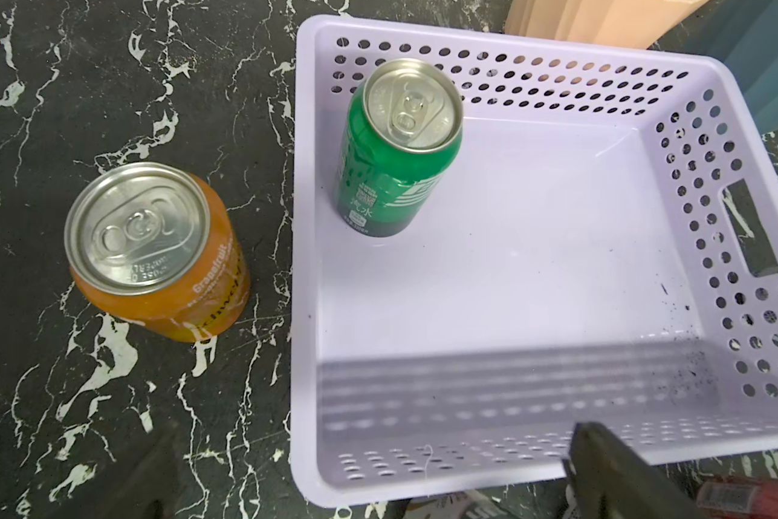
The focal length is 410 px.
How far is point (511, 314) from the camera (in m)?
0.30
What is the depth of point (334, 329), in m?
0.27
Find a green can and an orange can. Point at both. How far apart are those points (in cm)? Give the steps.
Green can: pixel (404, 123), depth ~ 20.6 cm
Orange can: pixel (150, 242), depth ~ 16.4 cm
Gap across the image ~ 11.7 cm
Depth gap = 20.6 - 16.4 = 4.2 cm
Total distance = sqrt(gap across the image**2 + depth gap**2) = sqrt(11.7**2 + 4.2**2) = 12.4 cm
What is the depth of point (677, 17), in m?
0.29
